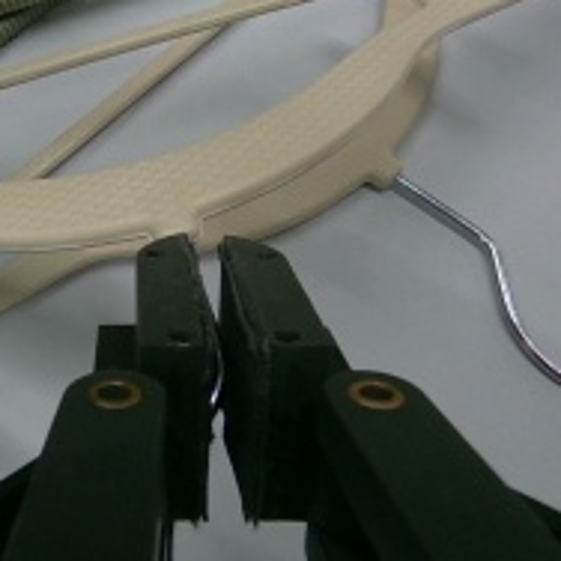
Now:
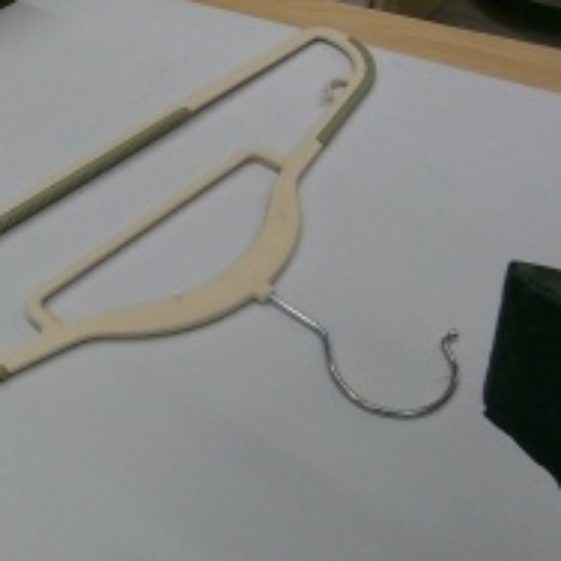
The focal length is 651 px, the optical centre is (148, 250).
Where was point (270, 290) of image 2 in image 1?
[396, 168]
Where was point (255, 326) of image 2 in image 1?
[370, 229]
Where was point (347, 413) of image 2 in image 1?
[541, 397]
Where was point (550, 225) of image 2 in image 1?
out of view
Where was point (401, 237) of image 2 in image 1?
out of view
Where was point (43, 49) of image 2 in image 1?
out of view
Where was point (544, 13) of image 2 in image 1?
out of view
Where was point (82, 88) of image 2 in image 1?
out of view
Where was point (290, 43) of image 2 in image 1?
out of view
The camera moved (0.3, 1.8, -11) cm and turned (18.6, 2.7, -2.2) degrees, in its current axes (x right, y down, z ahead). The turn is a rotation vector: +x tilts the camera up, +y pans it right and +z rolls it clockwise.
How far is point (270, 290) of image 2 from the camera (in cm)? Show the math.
Same point in image 1: (396, 168)
Lens distortion: small
Corrected for the turn = (396, 168) rotated by (-18.6, -2.7, 2.2) degrees = (363, 390)
Disparity in y = 390 − 290 = 100 px
Pixels from centre = 390 − 250 = 140 px
Depth = (focal length × move down − pixels from centre × move ahead) ÷ disparity = (651 × 1.8 − 140 × (-11)) ÷ 100 = (1171.8 − (-1540)) ÷ 100 = 2711.8 ÷ 100 = 27.1 cm
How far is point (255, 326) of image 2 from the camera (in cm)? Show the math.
Same point in image 1: (370, 229)
Lens distortion: small
Corrected for the turn = (370, 229) rotated by (-18.6, -2.7, 2.2) degrees = (342, 453)
Disparity in y = 453 − 326 = 127 px
Pixels from centre = 453 − 250 = 203 px
Depth = (focal length × move down − pixels from centre × move ahead) ÷ disparity = (651 × 1.8 − 203 × (-11)) ÷ 127 = (1171.8 − (-2233)) ÷ 127 = 3404.8 ÷ 127 = 26.8 cm
